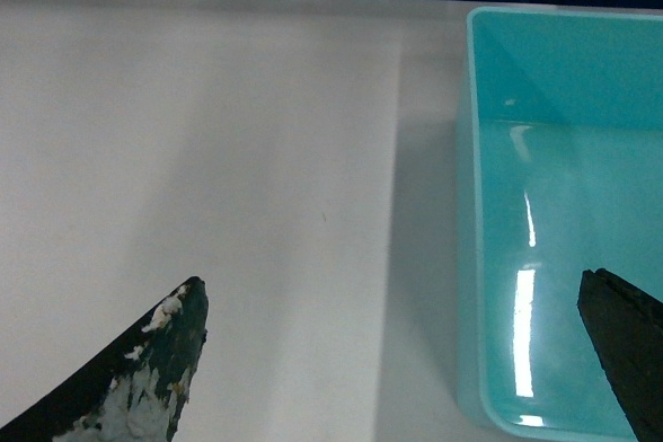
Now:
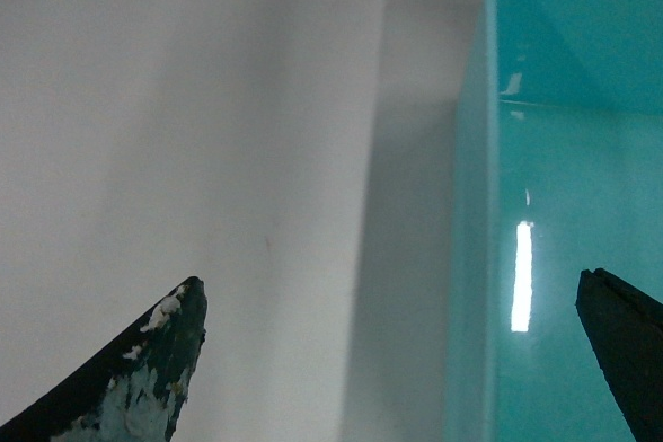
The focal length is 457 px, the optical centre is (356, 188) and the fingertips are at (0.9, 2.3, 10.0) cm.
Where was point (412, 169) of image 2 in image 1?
[425, 166]
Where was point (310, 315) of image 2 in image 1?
[357, 263]
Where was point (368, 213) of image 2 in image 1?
[395, 196]
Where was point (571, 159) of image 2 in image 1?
[539, 158]
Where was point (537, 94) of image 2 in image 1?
[510, 113]
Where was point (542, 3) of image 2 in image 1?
[509, 51]
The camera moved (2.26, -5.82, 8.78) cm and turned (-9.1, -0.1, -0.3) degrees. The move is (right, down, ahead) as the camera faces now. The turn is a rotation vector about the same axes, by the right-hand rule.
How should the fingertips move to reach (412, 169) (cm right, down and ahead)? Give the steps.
Same point in image 1: (425, 166)
Lens distortion: small
With the camera's turn undone = (425, 166) rotated by (9.1, 0.1, 0.3) degrees = (428, 92)
Parallax in y = 92 - 169 = -77 px
Pixels from centre = 92 - 188 = -96 px
Depth = (focal length · move down - pixels from centre · move ahead) / parallax = (457 · (-5.82) - (-96) · 8.78) / (-77) = (-2659.74 - (-842.88)) / (-77) = -1816.86 / (-77) = 23.6 cm
Right of the camera = (x - centre x) · depth / focal length = (412 - 356) · 23.6 / 457 = 2.9 cm
Down from the camera = (y - centre y) · depth / focal length = (169 - 188) · 23.6 / 457 = -1.0 cm
From the fingertips = (right, down, depth) - fingertips = (2.9, -1.0, 23.6) - (0.9, 2.3, 10.0) = (2.0, -3.3, 13.6) cm
Between the fingers? no
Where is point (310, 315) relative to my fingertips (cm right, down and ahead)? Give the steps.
Same point in image 1: (357, 263)
Lens distortion: small
With the camera's turn undone = (357, 263) rotated by (9.1, 0.1, 0.3) degrees = (358, 190)
Parallax in y = 190 - 315 = -125 px
Pixels from centre = 190 - 188 = 2 px
Depth = (focal length · move down - pixels from centre · move ahead) / parallax = (457 · (-5.82) - 2 · 8.78) / (-125) = (-2659.74 - 17.56) / (-125) = -2677.3 / (-125) = 21.4 cm
Right of the camera = (x - centre x) · depth / focal length = (310 - 356) · 21.4 / 457 = -2.2 cm
Down from the camera = (y - centre y) · depth / focal length = (315 - 188) · 21.4 / 457 = 5.9 cm
From the fingertips = (right, down, depth) - fingertips = (-2.2, 5.9, 21.4) - (0.9, 2.3, 10.0) = (-3.1, 3.6, 11.4) cm
Between the fingers? no
